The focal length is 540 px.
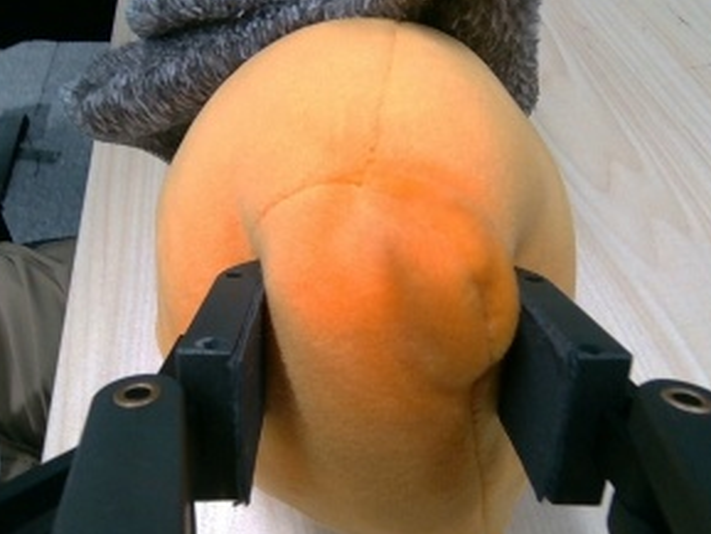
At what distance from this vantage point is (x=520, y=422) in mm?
84

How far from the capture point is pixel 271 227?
8.4 centimetres

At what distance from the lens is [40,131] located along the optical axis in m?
1.304

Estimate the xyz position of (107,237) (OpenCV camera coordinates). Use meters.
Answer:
(-0.111, -0.013, 0.231)

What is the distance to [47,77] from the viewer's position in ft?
4.713

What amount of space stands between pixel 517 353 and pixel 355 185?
0.037 m

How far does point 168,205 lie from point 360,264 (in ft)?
0.169

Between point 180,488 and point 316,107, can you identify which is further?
point 316,107

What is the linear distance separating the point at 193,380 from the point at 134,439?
12 mm

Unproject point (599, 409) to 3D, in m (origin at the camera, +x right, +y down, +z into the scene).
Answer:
(0.032, 0.019, 0.072)

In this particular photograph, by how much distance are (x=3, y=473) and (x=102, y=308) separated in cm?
13.6

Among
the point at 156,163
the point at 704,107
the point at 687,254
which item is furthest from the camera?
the point at 704,107

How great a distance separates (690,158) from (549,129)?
0.210ft

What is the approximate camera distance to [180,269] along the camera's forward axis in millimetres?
100

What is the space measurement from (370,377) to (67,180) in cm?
132.8

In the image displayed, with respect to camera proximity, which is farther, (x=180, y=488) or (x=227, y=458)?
(x=227, y=458)

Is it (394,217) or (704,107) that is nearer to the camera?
(394,217)

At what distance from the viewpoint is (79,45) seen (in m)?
1.534

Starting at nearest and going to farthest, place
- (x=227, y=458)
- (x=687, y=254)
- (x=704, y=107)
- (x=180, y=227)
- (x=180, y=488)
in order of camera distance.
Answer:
(x=180, y=488), (x=227, y=458), (x=180, y=227), (x=687, y=254), (x=704, y=107)

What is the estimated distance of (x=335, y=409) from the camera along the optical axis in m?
0.083

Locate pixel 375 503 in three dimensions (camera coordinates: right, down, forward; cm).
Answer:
(0.3, 3.9, 8.9)

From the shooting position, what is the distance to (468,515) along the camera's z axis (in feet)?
0.301

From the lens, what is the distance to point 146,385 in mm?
66
